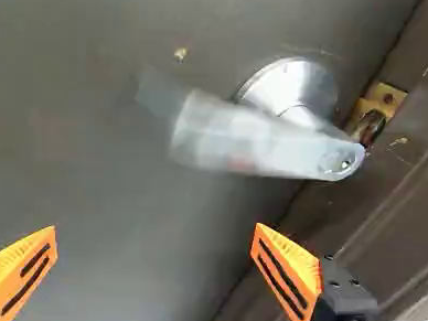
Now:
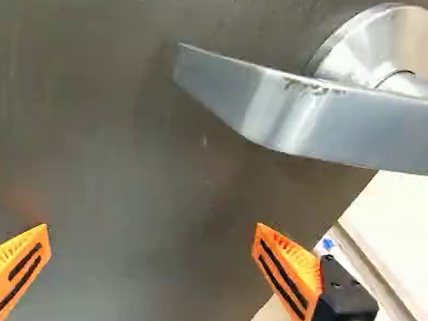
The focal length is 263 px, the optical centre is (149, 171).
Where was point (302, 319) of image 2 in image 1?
on the gripper
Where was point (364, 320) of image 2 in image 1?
on the gripper
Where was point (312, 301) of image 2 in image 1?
on the gripper
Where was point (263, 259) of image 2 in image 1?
on the gripper
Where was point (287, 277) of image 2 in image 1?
on the gripper
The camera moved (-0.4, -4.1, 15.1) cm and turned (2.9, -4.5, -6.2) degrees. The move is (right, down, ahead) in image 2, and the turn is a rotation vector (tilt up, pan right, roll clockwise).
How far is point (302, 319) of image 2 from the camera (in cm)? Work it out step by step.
Match in image 1: it moves with the camera, so can't triangulate
Depth ≈ 12.5 cm
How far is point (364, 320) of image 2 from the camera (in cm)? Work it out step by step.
Match in image 1: it moves with the camera, so can't triangulate
Depth ≈ 10.9 cm
